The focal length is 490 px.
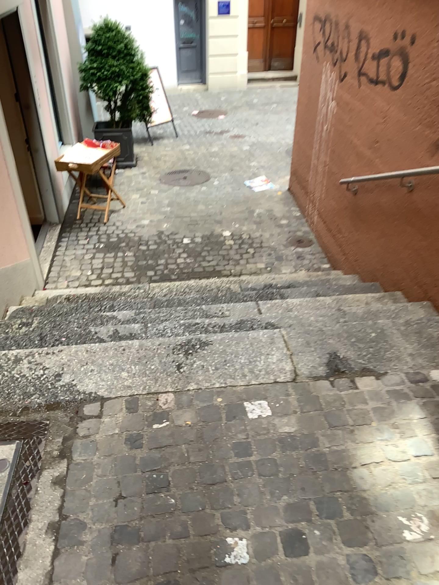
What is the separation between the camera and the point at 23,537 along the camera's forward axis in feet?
5.31

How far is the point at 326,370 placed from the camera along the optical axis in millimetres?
2301

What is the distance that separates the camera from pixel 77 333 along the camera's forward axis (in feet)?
9.48

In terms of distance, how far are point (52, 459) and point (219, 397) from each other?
726mm

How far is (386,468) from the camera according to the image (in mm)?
1813

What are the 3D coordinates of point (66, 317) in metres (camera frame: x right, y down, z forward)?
(-1.02, 0.21, 3.27)

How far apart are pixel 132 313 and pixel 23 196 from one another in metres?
1.81

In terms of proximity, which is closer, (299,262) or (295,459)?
(295,459)

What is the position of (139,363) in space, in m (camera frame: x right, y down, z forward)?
(-0.38, 0.37, 2.36)

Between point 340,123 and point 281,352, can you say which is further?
point 340,123

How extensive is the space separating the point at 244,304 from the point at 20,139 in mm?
2536

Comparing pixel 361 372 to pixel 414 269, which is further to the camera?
pixel 414 269

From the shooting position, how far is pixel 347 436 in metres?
1.95

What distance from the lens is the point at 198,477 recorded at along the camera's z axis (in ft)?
5.90

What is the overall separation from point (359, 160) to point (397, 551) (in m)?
3.10

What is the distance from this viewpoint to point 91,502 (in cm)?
171

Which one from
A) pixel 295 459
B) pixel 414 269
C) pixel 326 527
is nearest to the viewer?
pixel 326 527

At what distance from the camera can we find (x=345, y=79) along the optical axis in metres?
4.09

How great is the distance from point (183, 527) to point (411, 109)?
2.76 meters

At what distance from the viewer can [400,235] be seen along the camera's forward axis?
3334 mm

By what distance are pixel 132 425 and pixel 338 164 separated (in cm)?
328

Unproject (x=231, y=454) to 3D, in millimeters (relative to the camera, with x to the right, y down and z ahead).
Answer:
(48, 653, 1882)

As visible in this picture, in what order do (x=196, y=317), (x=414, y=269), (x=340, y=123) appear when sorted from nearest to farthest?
(x=196, y=317), (x=414, y=269), (x=340, y=123)
